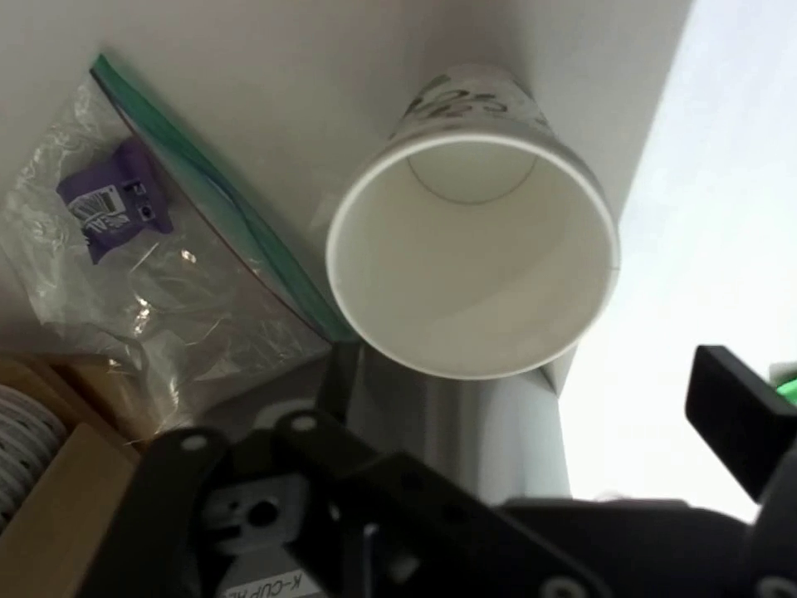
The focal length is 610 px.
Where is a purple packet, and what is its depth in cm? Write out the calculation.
Position in the image: (111, 193)
Endpoints: (98, 163), (134, 236)
Size in pixels = √((134 - 98)² + (236 - 163)²) = 81 px
Physical size ≈ 3.9 cm
Depth = focal length × physical size / size in pixels = 610 × 3.9 / 81 = 29.4 cm
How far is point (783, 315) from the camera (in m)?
0.34
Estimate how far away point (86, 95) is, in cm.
29.4
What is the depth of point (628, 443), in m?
0.41
